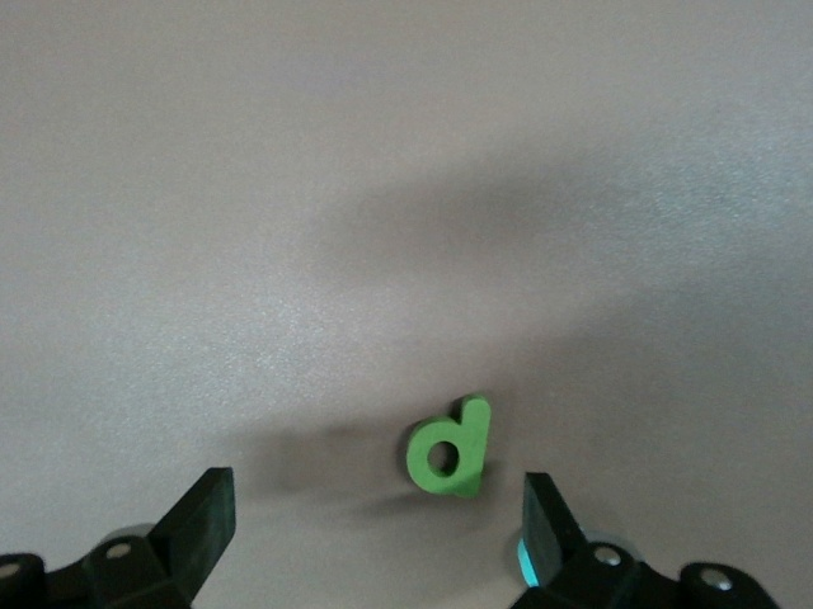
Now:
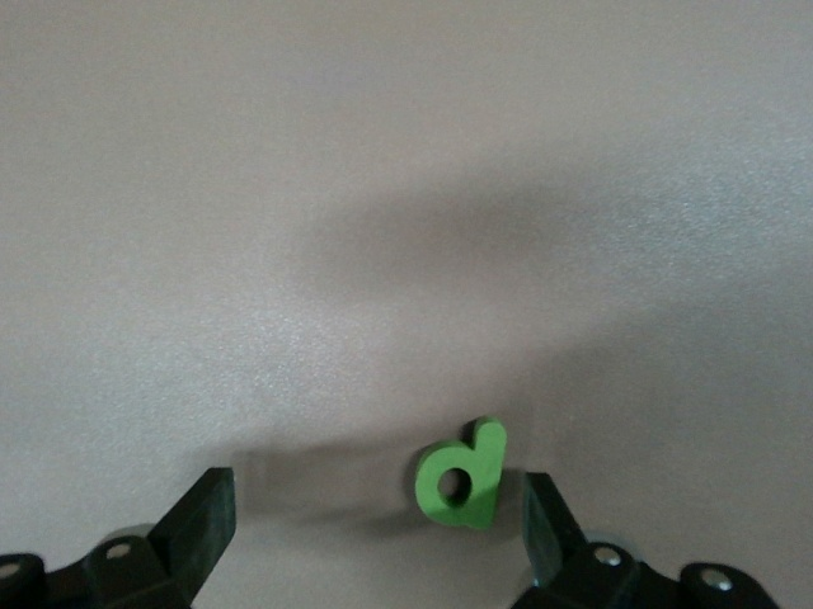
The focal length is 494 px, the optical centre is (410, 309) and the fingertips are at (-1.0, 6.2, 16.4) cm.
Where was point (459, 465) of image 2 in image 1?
[447, 438]
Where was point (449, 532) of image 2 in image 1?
[439, 501]
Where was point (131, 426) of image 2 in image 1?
[143, 406]
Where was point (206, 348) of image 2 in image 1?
[211, 332]
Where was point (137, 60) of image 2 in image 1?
[141, 60]
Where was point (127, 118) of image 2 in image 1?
[133, 116]
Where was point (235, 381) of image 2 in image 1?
[239, 362]
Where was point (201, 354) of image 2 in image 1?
[206, 338]
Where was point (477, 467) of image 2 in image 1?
[463, 440]
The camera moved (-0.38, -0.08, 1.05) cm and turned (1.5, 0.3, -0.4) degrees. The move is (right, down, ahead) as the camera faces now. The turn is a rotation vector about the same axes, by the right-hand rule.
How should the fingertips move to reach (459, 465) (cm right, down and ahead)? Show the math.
Same point in image 1: (447, 438)
Lens distortion: small
Corrected for the turn = (447, 438) rotated by (-1.5, -0.3, 0.4) degrees = (444, 452)
Disparity in x = 444 - 459 = -15 px
Pixels from centre = 444 - 410 = 34 px
Depth = (focal length × move right - pixels from centre × move ahead) / disparity = (494 × (-0.38) - 34 × 1.05) / (-15) = (-187.72 - 35.7) / (-15) = -223.42 / (-15) = 14.9 cm
Right of the camera = (x - centre x) × depth / focal length = (459 - 410) × 14.9 / 494 = 1.5 cm
Down from the camera = (y - centre y) × depth / focal length = (465 - 309) × 14.9 / 494 = 4.7 cm
Offset = (right, down, depth) - fingertips = (1.5, 4.7, 14.9) - (-1.0, 6.2, 16.4) = (2.5, -1.5, -1.5) cm
Between the fingers? maybe
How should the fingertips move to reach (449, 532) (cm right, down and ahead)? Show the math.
Same point in image 1: (439, 501)
Lens distortion: small
Corrected for the turn = (439, 501) rotated by (-1.5, -0.3, 0.4) degrees = (435, 516)
Disparity in y = 516 - 532 = -16 px
Pixels from centre = 516 - 309 = 207 px
Depth = (focal length × move down - pixels from centre × move ahead) / disparity = (494 × (-0.08) - 207 × 1.05) / (-16) = (-39.52 - 217.35) / (-16) = -256.87 / (-16) = 16.1 cm
Right of the camera = (x - centre x) × depth / focal length = (449 - 410) × 16.1 / 494 = 1.3 cm
Down from the camera = (y - centre y) × depth / focal length = (532 - 309) × 16.1 / 494 = 7.3 cm
Offset = (right, down, depth) - fingertips = (1.3, 7.3, 16.1) - (-1.0, 6.2, 16.4) = (2.3, 1.1, -0.3) cm
Between the fingers? maybe
